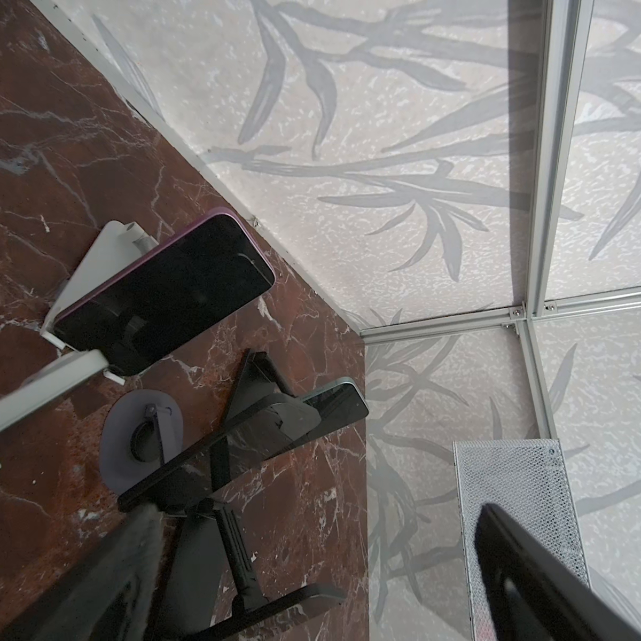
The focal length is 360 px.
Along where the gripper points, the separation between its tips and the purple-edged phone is 17 centimetres.
